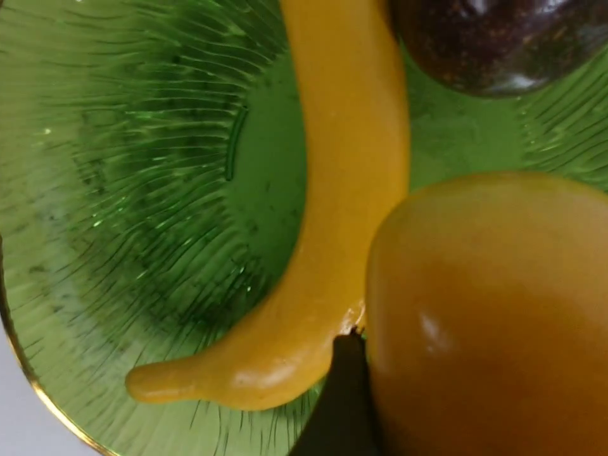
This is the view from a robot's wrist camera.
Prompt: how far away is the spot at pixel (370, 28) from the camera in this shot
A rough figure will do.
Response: 162mm

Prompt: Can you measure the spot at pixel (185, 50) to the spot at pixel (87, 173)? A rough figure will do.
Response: 54mm

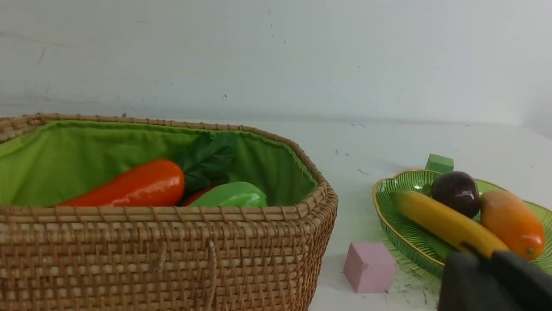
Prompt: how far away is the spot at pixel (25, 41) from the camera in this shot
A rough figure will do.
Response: 668mm

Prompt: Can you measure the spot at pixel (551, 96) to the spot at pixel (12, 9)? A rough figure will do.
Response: 904mm

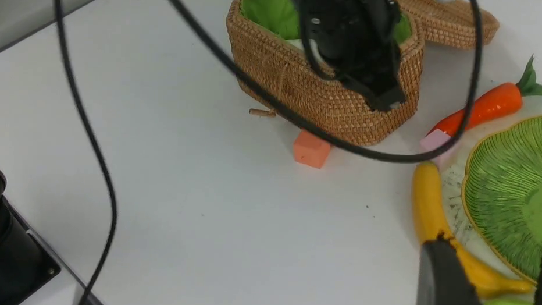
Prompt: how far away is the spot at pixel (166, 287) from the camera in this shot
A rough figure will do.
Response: 589mm

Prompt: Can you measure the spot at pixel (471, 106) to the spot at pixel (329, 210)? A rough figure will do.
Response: 232mm

